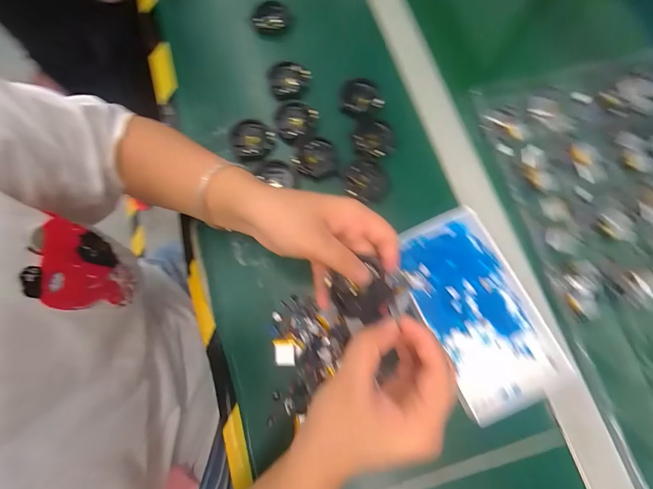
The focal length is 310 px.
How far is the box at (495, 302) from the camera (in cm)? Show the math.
Endpoints: (432, 217), (527, 407)
Physical span ≈ 20.6 cm
Apparent span = sqrt((527 - 432)^2 + (407 - 217)^2) = 212 px
Depth = focal length * physical span / apparent span = 310 * 20.6 / 212 = 30.1 cm
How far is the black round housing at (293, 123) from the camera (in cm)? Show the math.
Endpoints: (274, 120), (318, 120)
Physical span ≈ 5.2 cm
Apparent span = 318 - 274 = 44 px
Depth = focal length * physical span / apparent span = 310 * 5.2 / 44 = 36.6 cm
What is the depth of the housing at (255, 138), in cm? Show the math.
Endpoints: (229, 140), (275, 140)
Physical span ≈ 5.5 cm
Apparent span = 275 - 229 = 46 px
Depth = focal length * physical span / apparent span = 310 * 5.5 / 46 = 37.1 cm
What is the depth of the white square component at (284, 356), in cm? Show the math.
Endpoints: (284, 344), (284, 366)
Physical span ≈ 2.2 cm
Apparent span = 366 - 344 = 22 px
Depth = focal length * physical span / apparent span = 310 * 2.2 / 22 = 31.0 cm
